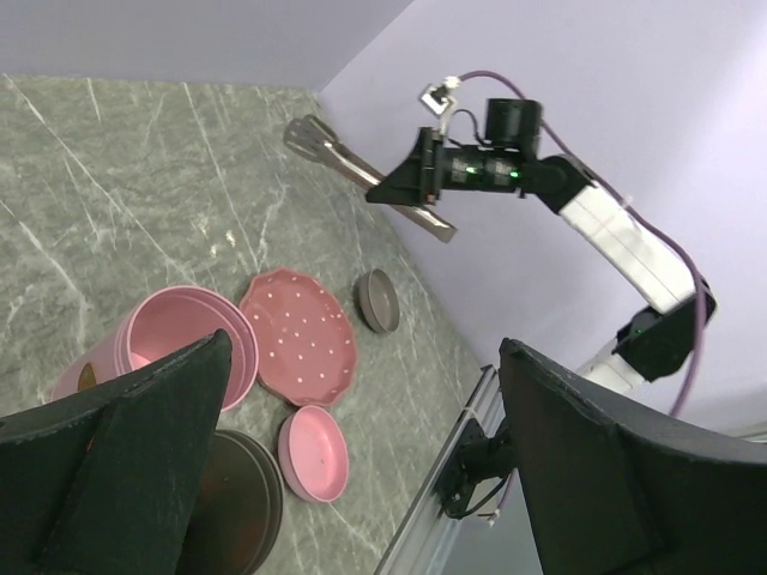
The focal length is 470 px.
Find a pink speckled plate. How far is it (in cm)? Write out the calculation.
Position in the image: (305, 332)
Endpoints: (282, 268), (320, 405)
Size in pixels = √((320 − 282)² + (405 − 268)²) = 142 px
Real size ≈ 19.5 cm
Distance = focal length × real size / size in pixels = 470 × 19.5 / 142 = 64.5 cm
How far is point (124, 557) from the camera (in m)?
0.090
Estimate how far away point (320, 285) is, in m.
0.693
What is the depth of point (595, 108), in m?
0.806
